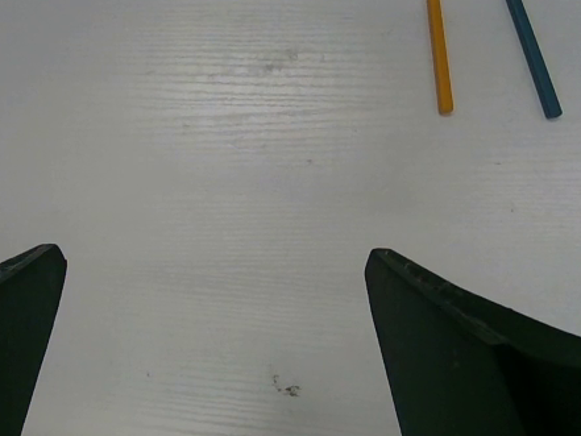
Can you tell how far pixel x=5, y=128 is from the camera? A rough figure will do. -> 304 millimetres
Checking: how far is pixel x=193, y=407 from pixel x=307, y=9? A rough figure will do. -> 240 millimetres
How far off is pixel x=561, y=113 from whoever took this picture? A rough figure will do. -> 287 millimetres
